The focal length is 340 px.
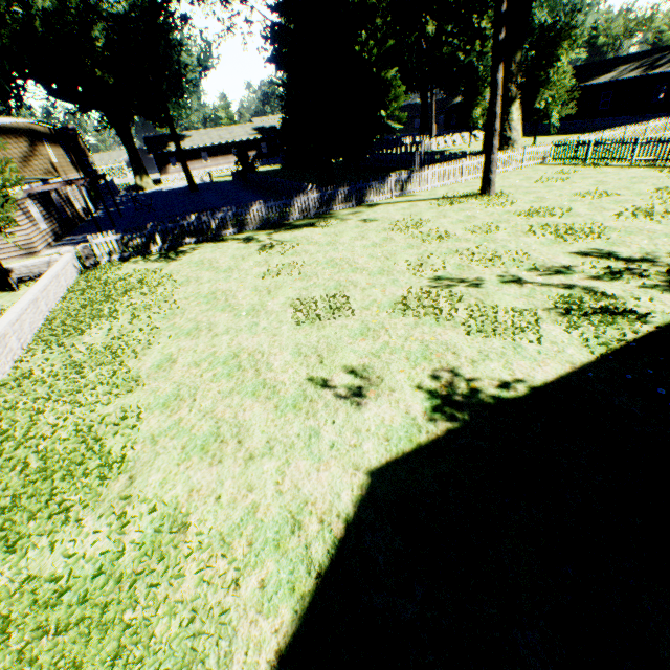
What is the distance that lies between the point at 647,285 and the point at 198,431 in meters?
9.62

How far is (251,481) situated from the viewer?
14.4 ft

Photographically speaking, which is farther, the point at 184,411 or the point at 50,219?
the point at 50,219

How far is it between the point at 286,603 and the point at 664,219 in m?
14.7

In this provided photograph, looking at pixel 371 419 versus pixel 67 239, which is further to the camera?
pixel 67 239

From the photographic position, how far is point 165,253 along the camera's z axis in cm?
1521

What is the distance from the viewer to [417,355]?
626 cm

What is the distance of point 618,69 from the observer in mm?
35906

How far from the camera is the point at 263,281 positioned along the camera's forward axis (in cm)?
1064

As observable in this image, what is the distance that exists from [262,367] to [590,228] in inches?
446

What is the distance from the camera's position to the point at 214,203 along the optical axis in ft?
89.0

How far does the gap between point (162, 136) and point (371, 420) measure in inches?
2650

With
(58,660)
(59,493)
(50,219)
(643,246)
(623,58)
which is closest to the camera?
(58,660)

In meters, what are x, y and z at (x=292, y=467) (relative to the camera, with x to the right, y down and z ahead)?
(-0.57, 1.78, 4.50)

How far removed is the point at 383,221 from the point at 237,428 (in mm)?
12450

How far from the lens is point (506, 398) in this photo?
5059 millimetres

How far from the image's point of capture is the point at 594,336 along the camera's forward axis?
6004 mm

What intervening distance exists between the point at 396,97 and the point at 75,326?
182ft

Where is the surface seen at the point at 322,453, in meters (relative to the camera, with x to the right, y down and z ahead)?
(-0.17, 1.64, 4.62)

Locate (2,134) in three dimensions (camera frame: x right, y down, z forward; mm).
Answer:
(-22588, -13624, 22766)

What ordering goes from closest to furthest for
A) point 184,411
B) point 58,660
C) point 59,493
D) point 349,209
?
point 58,660 < point 59,493 < point 184,411 < point 349,209

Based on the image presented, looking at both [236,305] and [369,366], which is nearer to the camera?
[369,366]

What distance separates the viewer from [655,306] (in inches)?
261
